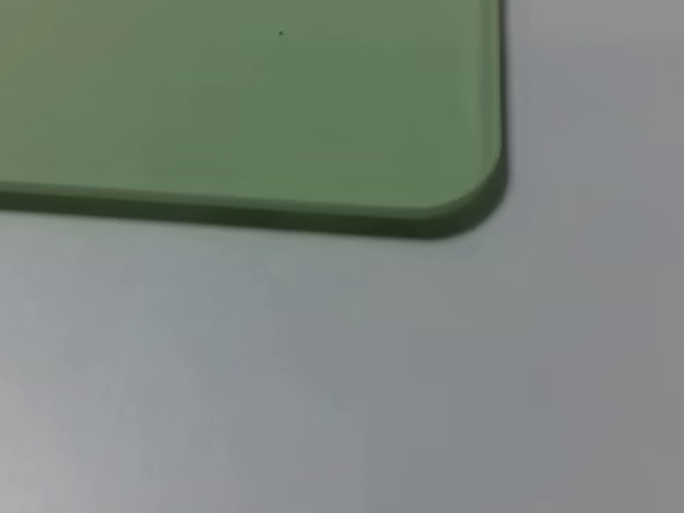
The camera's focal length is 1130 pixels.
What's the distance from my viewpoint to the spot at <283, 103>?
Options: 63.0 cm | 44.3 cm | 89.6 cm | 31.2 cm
44.3 cm
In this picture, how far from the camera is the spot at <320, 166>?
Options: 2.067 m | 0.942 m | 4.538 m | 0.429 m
0.429 m
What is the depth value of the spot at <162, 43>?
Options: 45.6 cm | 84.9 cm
45.6 cm
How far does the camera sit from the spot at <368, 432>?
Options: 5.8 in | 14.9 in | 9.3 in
14.9 in
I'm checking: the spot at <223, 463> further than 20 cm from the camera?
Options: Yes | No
Yes
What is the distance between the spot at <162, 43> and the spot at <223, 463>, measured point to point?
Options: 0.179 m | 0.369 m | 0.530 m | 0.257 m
0.179 m
